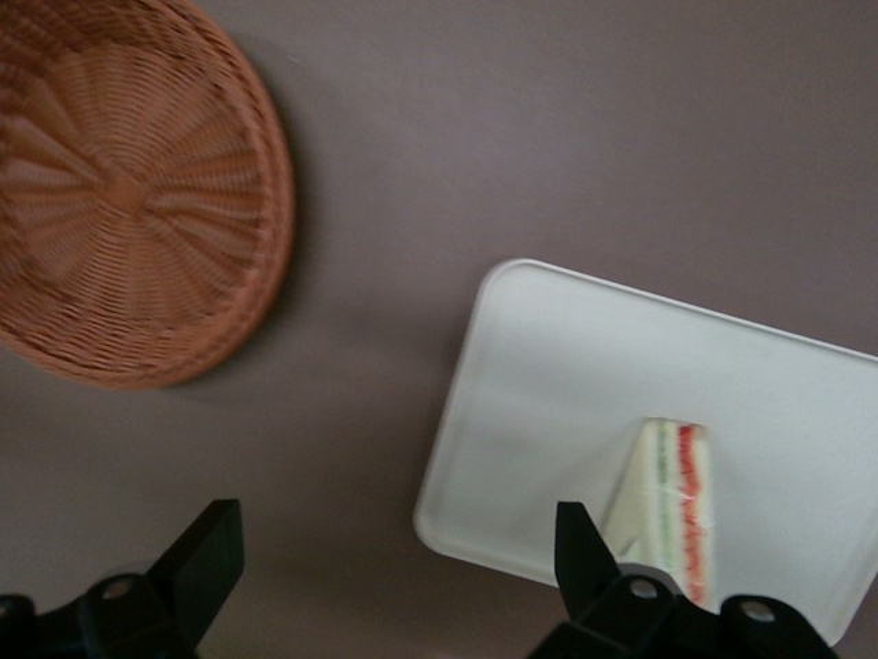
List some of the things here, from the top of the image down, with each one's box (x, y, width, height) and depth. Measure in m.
- brown wicker basket: [0, 0, 294, 389]; 0.409 m
- white tray: [416, 261, 462, 383]; 0.428 m

